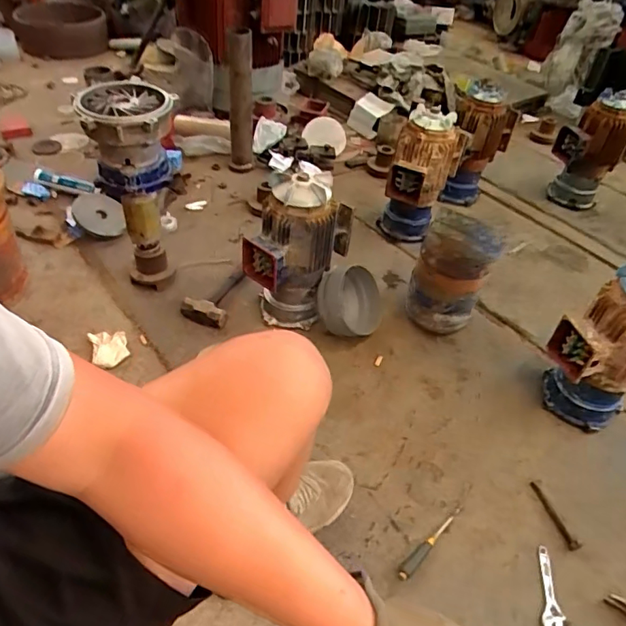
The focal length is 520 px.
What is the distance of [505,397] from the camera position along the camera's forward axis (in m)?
1.261

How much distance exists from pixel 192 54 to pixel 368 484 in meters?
1.987

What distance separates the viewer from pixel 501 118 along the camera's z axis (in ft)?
5.565

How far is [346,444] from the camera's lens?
1.128 m

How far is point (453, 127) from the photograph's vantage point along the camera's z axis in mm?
1495

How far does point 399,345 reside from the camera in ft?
4.419

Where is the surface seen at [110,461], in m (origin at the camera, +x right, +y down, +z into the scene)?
(-0.145, 0.106, 0.373)

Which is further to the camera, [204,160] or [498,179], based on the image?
[498,179]

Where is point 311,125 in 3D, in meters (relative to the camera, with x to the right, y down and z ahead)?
(-0.004, -0.747, 2.081)

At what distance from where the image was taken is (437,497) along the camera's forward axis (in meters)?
1.053

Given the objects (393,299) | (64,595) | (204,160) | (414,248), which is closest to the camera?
(64,595)

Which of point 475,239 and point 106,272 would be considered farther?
point 106,272

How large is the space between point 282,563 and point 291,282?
0.987m

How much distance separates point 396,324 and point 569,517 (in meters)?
0.598

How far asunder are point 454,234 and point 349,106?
1.464m

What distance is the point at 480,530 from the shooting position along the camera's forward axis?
1.014 metres

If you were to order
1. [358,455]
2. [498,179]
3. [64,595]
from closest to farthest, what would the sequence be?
[64,595]
[358,455]
[498,179]

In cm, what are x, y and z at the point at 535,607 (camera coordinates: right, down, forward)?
(39.6, 52.2, 92.7)

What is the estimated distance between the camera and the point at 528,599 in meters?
0.936

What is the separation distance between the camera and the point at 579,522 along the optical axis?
1.030 meters

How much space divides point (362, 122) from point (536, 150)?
30.28 inches

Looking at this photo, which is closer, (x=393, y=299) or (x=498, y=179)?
(x=393, y=299)

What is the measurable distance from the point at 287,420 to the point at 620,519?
3.007 feet
